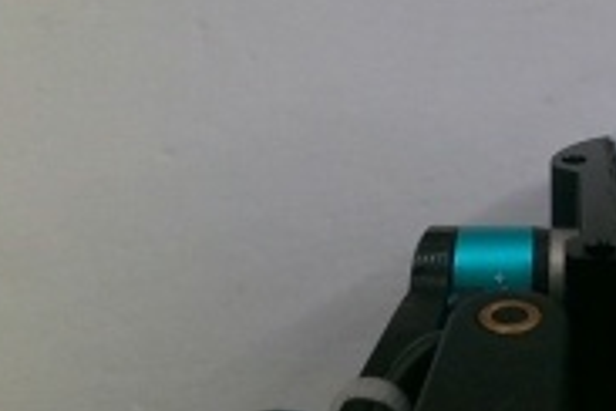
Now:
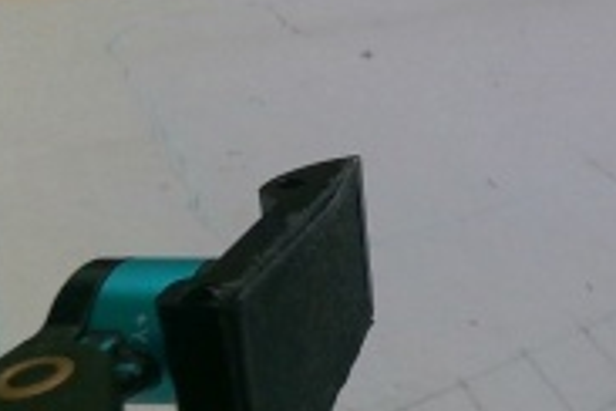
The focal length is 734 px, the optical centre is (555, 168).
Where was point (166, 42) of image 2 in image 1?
out of view
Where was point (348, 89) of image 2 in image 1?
[159, 29]
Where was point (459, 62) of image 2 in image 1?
out of view
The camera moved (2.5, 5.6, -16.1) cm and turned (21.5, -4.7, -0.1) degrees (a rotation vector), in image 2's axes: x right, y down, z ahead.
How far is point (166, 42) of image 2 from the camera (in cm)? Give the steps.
Same point in image 1: out of view, so can't triangulate
Depth ≈ 30.0 cm
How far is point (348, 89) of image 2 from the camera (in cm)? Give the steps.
Same point in image 1: (159, 29)
Lens distortion: small
Without the rotation = (159, 29) rotated by (-21.5, 4.7, 0.1) degrees = (234, 307)
Parallax in y = 307 - 89 = 218 px
Pixels from centre = 307 - 168 = 139 px
Depth = (focal length * move down - pixels from centre * move ahead) / parallax = (734 * 5.6 - 139 * (-16.1)) / 218 = (4110.4 - (-2237.9)) / 218 = 6348.3 / 218 = 29.1 cm
